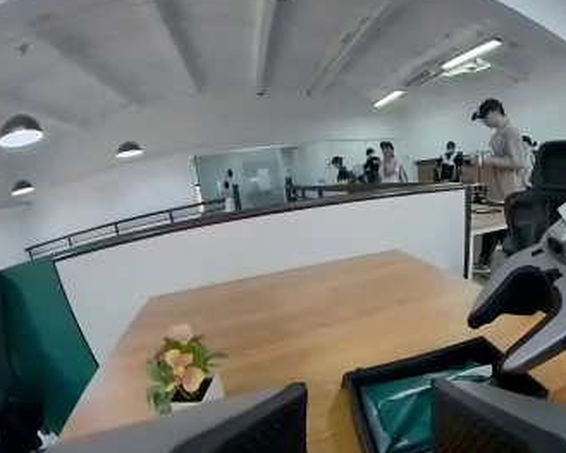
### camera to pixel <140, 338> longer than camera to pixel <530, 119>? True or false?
False

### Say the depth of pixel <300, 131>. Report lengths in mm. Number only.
6129

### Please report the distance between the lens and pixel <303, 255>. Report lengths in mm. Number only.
1026

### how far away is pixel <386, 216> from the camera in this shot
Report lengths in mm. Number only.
1036

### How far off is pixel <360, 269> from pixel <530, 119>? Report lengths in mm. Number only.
4695

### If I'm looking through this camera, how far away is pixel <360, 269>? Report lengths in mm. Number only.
881

